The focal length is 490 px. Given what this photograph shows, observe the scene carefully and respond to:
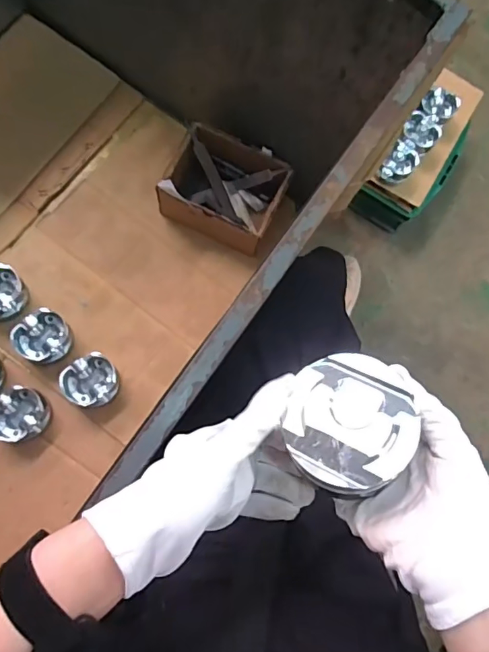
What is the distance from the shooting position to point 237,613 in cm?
37.0

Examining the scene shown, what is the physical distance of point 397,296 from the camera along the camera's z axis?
1134mm

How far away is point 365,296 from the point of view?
3.735 feet

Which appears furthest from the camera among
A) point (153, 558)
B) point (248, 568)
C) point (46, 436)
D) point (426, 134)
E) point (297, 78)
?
point (426, 134)

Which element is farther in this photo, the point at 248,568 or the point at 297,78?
the point at 297,78

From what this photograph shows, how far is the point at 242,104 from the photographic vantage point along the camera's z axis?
79.6 centimetres

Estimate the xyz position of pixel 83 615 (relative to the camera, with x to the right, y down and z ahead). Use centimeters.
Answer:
(-8.5, 15.2, 25.6)

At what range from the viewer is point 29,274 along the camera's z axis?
83.2cm

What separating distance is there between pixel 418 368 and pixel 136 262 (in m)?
0.66

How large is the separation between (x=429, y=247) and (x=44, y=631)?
1.13m

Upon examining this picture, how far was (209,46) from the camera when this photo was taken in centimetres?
72.8

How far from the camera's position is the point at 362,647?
15.50 inches

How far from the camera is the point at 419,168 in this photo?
1032 millimetres

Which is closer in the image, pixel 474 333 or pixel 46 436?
pixel 46 436

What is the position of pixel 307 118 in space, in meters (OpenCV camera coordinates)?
(0.091, -0.301, 0.708)

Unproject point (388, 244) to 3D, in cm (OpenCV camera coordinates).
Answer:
(34.2, -19.3, 116.4)

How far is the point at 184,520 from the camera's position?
0.26 meters

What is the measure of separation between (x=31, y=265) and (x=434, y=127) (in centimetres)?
85.0

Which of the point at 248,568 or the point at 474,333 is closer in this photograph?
the point at 248,568

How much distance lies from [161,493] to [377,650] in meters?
0.26

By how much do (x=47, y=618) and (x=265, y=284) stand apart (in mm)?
270

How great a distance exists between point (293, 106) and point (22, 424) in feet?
2.07

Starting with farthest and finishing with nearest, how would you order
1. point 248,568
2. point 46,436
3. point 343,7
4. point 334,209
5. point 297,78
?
point 334,209 → point 46,436 → point 297,78 → point 343,7 → point 248,568
